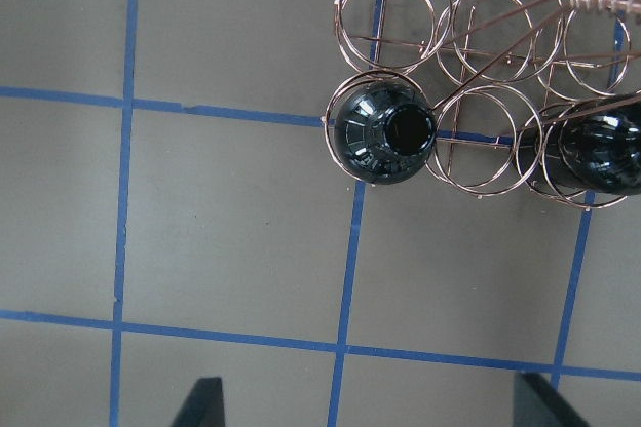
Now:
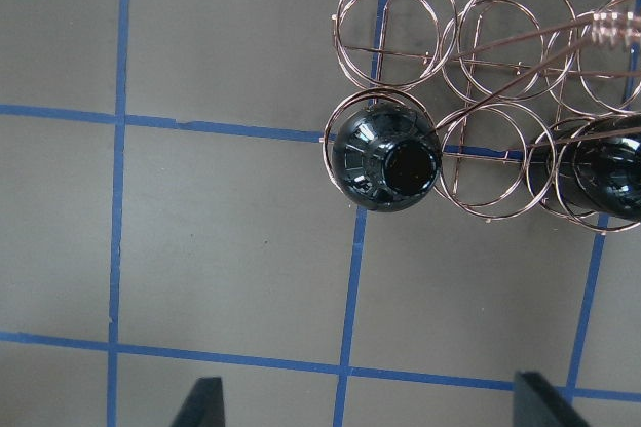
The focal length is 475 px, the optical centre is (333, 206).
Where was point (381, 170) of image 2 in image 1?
[383, 134]
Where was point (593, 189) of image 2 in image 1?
[577, 166]
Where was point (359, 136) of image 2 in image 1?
[359, 111]
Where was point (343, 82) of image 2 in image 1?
[342, 68]
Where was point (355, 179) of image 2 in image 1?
[357, 152]
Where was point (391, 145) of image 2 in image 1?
[391, 109]
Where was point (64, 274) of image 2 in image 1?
[70, 254]
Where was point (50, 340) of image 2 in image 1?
[56, 318]
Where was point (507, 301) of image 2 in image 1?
[498, 281]
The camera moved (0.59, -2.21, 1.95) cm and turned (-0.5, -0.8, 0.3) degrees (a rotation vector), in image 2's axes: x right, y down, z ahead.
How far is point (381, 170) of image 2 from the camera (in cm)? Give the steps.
Same point in image 1: (383, 134)
Lens distortion: small
Without the rotation = (383, 134) rotated by (0.5, 0.8, -0.3) degrees = (389, 129)
Shift in y = 129 - 170 = -41 px
Pixels from centre = 129 - 206 = -77 px
Depth = (focal length * move down - pixels from centre * move ahead) / shift = (475 * (-2.21) - (-77) * 1.95) / (-41) = (-1049.75 - (-150.15)) / (-41) = -899.6 / (-41) = 21.9 cm
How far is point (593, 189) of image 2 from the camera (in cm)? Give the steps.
Same point in image 1: (577, 166)
Lens distortion: small
Without the rotation = (577, 166) rotated by (0.5, 0.8, -0.3) degrees = (585, 160)
Shift in y = 160 - 189 = -29 px
Pixels from centre = 160 - 206 = -46 px
Depth = (focal length * move down - pixels from centre * move ahead) / shift = (475 * (-2.21) - (-46) * 1.95) / (-29) = (-1049.75 - (-89.7)) / (-29) = -960.05 / (-29) = 33.1 cm
